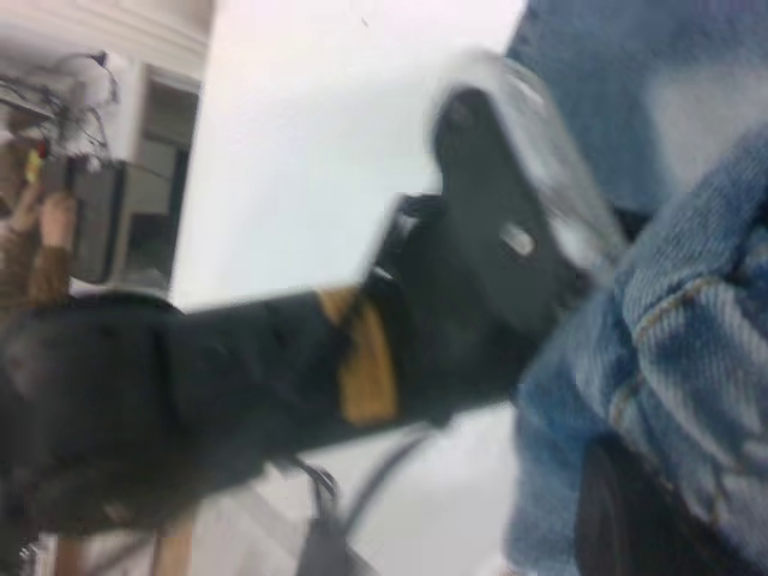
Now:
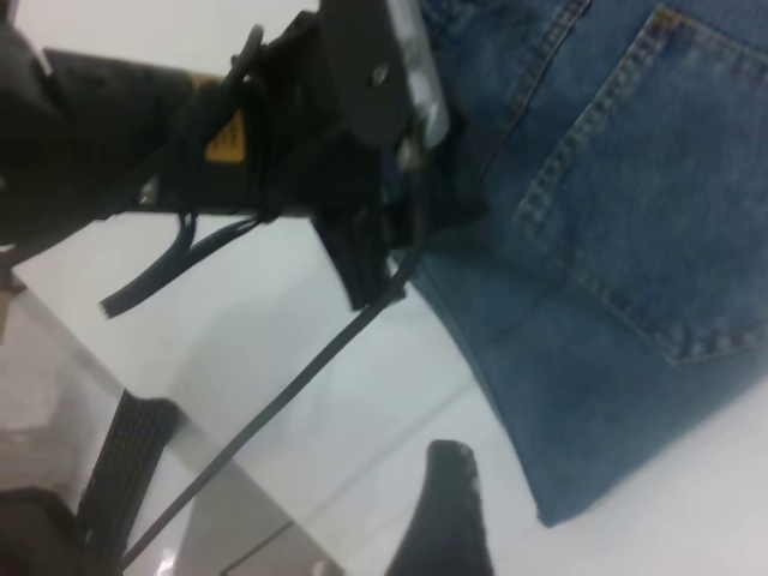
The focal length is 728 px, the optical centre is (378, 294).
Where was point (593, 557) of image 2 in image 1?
out of view
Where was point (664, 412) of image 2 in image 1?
out of view
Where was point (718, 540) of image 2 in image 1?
out of view
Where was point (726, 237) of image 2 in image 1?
out of view
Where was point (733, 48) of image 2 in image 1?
out of view
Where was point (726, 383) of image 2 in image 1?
out of view
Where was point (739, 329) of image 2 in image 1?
out of view
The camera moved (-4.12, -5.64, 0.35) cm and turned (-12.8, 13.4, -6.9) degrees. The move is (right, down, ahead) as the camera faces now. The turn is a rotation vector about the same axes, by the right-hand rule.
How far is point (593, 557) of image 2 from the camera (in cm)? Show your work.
In image 1: out of view, so can't triangulate
Depth by eye ≈ 35.8 cm
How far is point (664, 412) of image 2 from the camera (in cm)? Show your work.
In image 1: out of view, so can't triangulate
Depth by eye ≈ 33.8 cm
